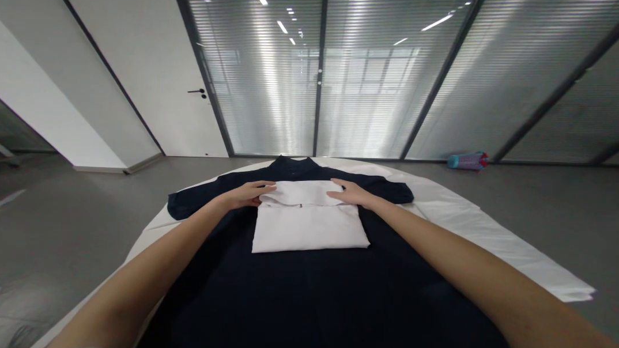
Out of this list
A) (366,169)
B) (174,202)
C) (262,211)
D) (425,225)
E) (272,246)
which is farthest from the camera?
(366,169)

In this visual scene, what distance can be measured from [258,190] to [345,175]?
0.970ft

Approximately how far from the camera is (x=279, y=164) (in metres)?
0.66

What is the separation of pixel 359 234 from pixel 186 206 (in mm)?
436

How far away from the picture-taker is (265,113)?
3775mm

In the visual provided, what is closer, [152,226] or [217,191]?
[152,226]

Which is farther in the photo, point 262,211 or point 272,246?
point 262,211

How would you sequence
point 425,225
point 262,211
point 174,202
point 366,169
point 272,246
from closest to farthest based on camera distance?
1. point 425,225
2. point 272,246
3. point 262,211
4. point 174,202
5. point 366,169

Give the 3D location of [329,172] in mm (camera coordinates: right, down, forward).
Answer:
(66, -6, 618)

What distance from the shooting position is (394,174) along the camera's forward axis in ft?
2.04

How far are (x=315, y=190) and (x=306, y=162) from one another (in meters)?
0.21

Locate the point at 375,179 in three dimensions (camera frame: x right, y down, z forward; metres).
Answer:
(0.201, 0.023, 0.574)

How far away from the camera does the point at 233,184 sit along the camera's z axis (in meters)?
0.55

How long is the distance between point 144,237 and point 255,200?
256mm

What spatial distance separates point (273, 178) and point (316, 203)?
0.676 feet

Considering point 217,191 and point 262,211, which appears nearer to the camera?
point 262,211

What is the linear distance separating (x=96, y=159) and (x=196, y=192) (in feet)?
8.39

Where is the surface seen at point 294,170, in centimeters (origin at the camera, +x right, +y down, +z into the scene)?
(-5.2, -1.7, 62.5)

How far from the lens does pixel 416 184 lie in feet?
1.89

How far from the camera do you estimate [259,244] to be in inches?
13.04

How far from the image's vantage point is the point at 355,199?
0.41 m

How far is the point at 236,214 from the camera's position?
410 millimetres

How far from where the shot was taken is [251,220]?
402mm
